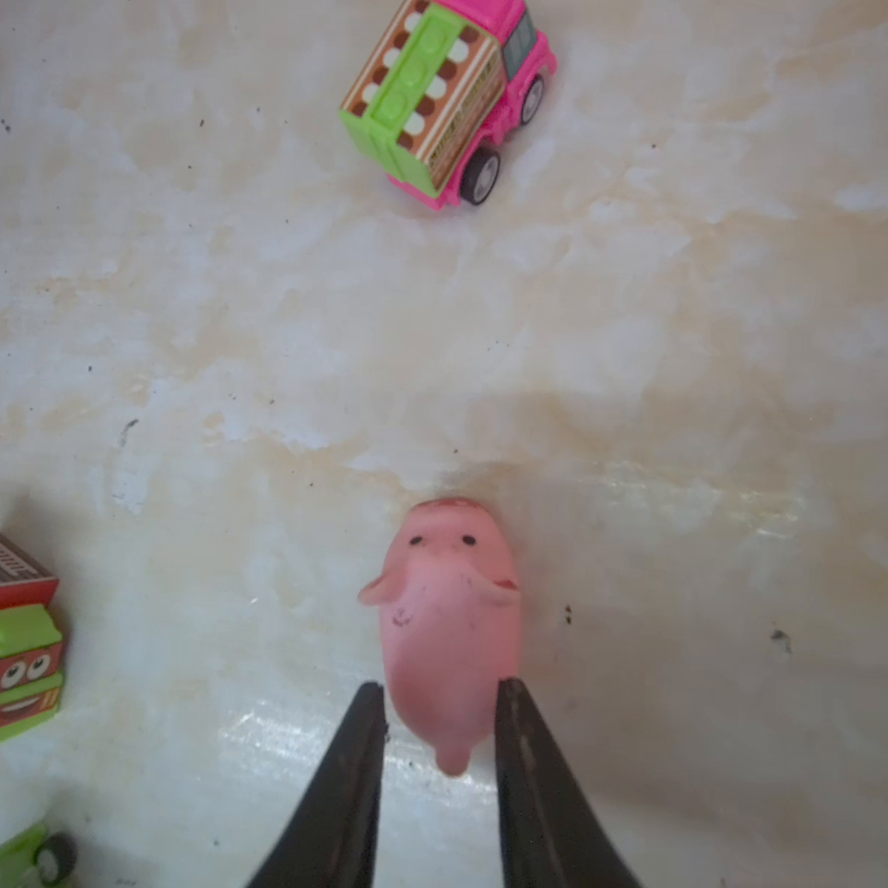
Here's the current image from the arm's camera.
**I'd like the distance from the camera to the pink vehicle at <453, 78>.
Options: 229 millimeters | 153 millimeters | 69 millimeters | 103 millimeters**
103 millimeters

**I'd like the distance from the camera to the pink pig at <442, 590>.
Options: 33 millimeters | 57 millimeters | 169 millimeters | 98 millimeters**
98 millimeters

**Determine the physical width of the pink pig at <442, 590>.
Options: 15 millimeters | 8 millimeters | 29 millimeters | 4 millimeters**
29 millimeters

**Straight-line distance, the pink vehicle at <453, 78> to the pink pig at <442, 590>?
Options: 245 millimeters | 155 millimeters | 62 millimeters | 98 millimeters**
98 millimeters

